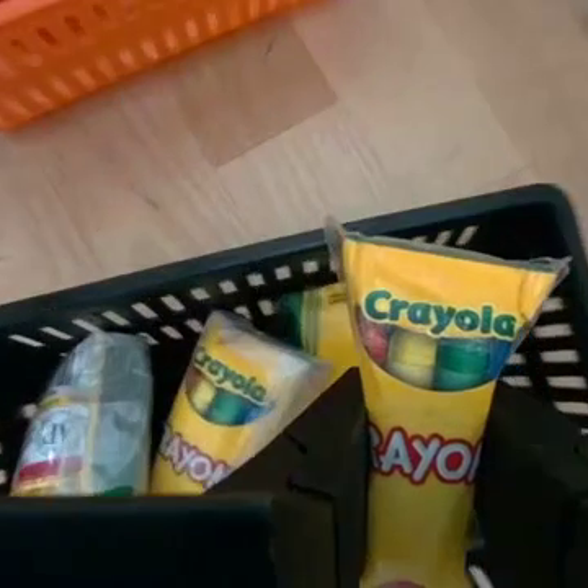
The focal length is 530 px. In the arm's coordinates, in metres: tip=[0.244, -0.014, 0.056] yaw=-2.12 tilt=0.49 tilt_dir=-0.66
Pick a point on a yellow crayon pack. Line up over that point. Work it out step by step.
Yellow crayon pack: at (440, 368)
Where the gripper would land: (412, 385)
Error right in the picture: about 0.000 m
Error up in the picture: about 0.004 m
Picture right, in the arm's axes = (cos(yaw), sin(yaw)) = (cos(-2.12), sin(-2.12)) = (-0.522, -0.853)
Picture up, in the arm's axes = (-sin(yaw), cos(yaw)) = (0.853, -0.522)
Move = error right * picture right + error up * picture up = 0.000 * (-0.522, -0.853) + 0.004 * (0.853, -0.522) = (0.003, -0.002) m
Goal = tip + move = (0.244, -0.014) + (0.003, -0.002) = (0.247, -0.016) m
Distance to move = sqrt(0.003^2 + (-0.002)^2) = 0.004 m
Lined up already (within 0.02 m)? 0.004 < 0.02, so yes
